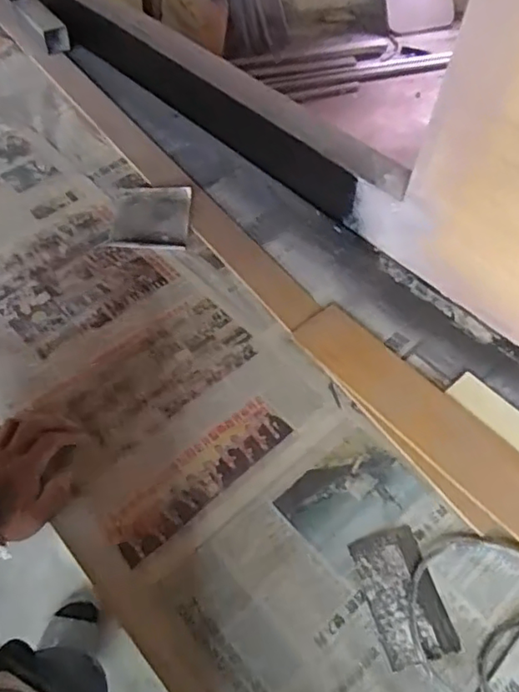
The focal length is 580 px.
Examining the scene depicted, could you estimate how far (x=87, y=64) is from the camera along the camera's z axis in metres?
1.126

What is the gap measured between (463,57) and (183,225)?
0.428 m

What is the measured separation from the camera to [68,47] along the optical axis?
1153mm

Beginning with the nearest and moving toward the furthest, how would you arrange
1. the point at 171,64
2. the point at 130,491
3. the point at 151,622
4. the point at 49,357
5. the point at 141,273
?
the point at 151,622 < the point at 130,491 < the point at 49,357 < the point at 141,273 < the point at 171,64

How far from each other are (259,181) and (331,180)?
205 millimetres

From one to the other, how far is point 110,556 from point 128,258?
41.4 centimetres

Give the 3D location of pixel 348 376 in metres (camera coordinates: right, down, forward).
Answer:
(0.109, 0.038, 0.736)

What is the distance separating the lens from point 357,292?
81.2 cm

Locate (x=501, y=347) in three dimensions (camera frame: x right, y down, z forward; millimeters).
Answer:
(313, 1, 774)

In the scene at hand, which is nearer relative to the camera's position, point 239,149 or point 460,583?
point 460,583

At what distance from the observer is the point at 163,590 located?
575mm

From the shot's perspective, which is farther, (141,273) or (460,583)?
(141,273)

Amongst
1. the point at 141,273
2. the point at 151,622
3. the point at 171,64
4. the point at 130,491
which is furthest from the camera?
the point at 171,64

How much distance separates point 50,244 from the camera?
0.844 meters

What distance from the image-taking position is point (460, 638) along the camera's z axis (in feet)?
1.846

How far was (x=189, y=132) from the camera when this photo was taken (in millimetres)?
1034

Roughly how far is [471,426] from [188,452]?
0.331 meters

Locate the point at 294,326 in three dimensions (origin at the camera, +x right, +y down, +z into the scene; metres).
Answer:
(0.044, -0.026, 0.769)

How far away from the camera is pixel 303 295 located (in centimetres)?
80.7

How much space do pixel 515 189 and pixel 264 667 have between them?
21.84 inches

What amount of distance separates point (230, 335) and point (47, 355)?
0.770 feet

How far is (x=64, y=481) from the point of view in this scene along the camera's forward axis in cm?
62.1

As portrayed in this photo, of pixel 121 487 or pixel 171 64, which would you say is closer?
pixel 121 487
